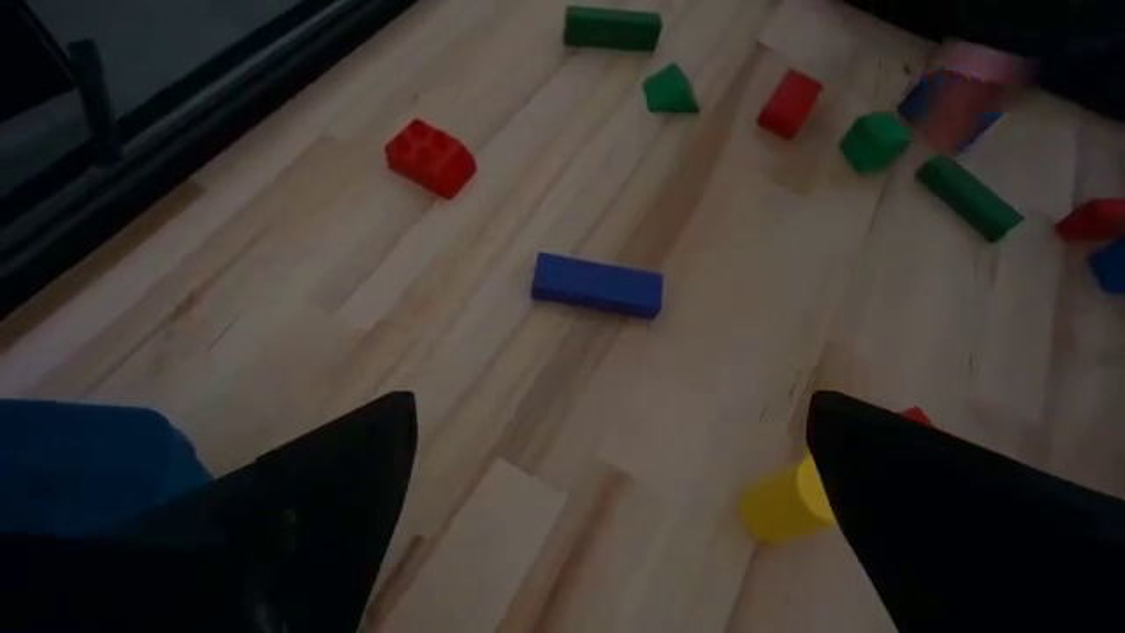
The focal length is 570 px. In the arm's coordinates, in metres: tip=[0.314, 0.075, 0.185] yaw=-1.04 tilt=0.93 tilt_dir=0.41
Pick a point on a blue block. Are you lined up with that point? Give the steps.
Blue block: at (575, 282)
Going straight down, the gripper lands at: (528, 576)
Error right in the picture ≈ 0.019 m
Error up in the picture ≈ 0.153 m
Picture right, in the arm's axes = (cos(yaw), sin(yaw)) = (cos(-1.04), sin(-1.04)) = (0.506, -0.862)
Picture up, in the arm's axes = (-sin(yaw), cos(yaw)) = (0.862, 0.506)
Move = error right × picture right + error up × picture up = 0.019 × (0.506, -0.862) + 0.153 × (0.862, 0.506) = (0.142, 0.061) m
New position = tip + move = (0.314, 0.075) + (0.142, 0.061) = (0.456, 0.136) m
Distance to move = √(0.142² + 0.061²) = 0.155 m
Lined up (within 0.02 m)? 0.155 ≥ 0.02, so no
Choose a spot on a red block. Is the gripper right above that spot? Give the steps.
Red block: at (428, 155)
Going straight down, the gripper lands at: (528, 576)
Error right in the picture ≈ -0.074 m
Error up in the picture ≈ 0.235 m
Picture right, in the arm's axes = (cos(yaw), sin(yaw)) = (cos(-1.04), sin(-1.04)) = (0.506, -0.862)
Picture up, in the arm's axes = (-sin(yaw), cos(yaw)) = (0.862, 0.506)
Move = error right × picture right + error up × picture up = -0.074 × (0.506, -0.862) + 0.235 × (0.862, 0.506) = (0.165, 0.183) m
New position = tip + move = (0.314, 0.075) + (0.165, 0.183) = (0.479, 0.258) m
Distance to move = √(0.165² + 0.183²) = 0.246 m
Lined up (within 0.02 m)? 0.246 ≥ 0.02, so no
